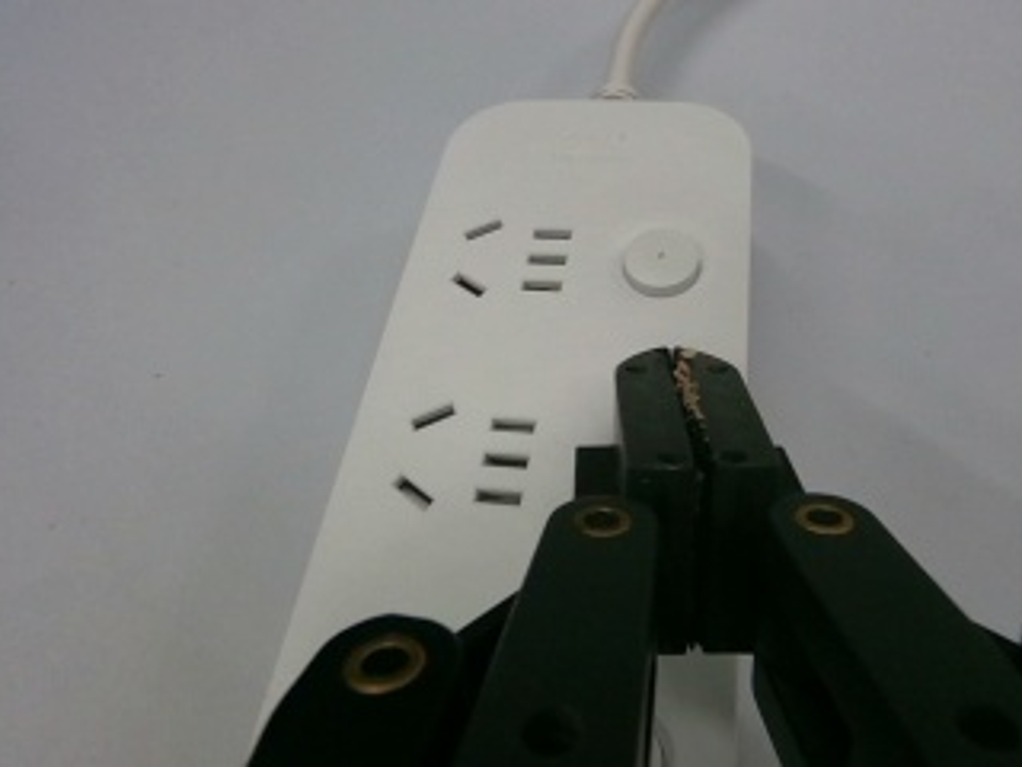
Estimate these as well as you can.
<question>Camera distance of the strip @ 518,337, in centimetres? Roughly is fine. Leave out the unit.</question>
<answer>13</answer>
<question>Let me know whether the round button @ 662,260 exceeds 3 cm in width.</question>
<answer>No</answer>
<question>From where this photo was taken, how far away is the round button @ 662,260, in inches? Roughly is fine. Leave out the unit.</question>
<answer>5</answer>
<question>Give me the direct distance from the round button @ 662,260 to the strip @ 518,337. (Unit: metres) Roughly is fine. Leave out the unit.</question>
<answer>0.03</answer>
